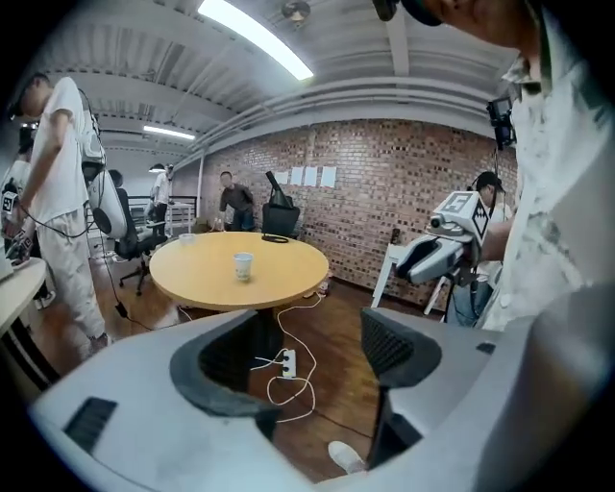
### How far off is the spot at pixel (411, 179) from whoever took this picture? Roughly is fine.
55 inches.

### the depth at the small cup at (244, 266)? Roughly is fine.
19 inches.

